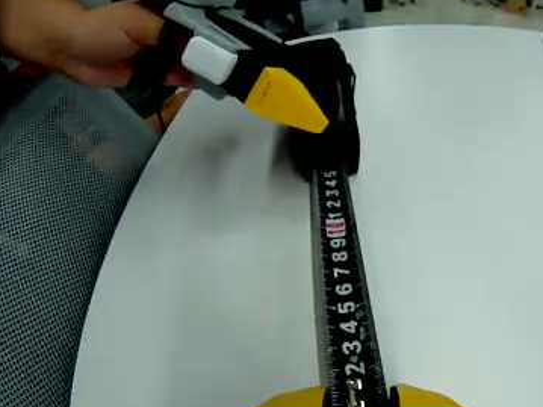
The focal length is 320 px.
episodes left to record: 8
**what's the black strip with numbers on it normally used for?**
It's a measuring tape, normally used for measuring lengths.

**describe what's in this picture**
A black measuring tape with white numbers is stretched across a white table, with yellow gripper tips at the bottom edge and a hand holding a gray and black device with a yellow tip at the upper left.

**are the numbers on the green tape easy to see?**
The tape is black, not green, and its white numbers are easy to see.

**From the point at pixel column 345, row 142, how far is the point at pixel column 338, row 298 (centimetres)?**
11.0 centimetres

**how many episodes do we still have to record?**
There are 8 episodes left to record.

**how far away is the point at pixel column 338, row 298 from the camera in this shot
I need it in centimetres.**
13.8 centimetres

